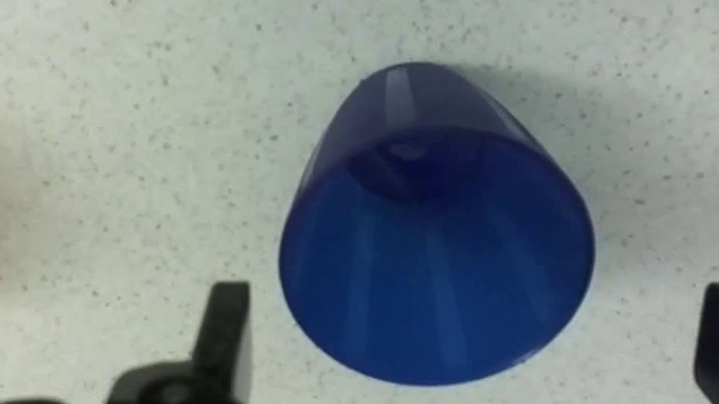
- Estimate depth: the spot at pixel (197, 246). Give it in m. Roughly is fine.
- I'd estimate 0.30 m.
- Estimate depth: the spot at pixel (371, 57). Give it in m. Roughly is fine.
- I'd estimate 0.26 m.
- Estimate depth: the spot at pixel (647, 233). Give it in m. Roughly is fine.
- I'd estimate 0.30 m.
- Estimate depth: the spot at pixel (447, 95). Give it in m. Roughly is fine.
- I'd estimate 0.22 m.
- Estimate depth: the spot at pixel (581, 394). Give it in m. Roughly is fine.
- I'd estimate 0.33 m.
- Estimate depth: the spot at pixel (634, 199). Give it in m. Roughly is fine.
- I'd estimate 0.29 m.
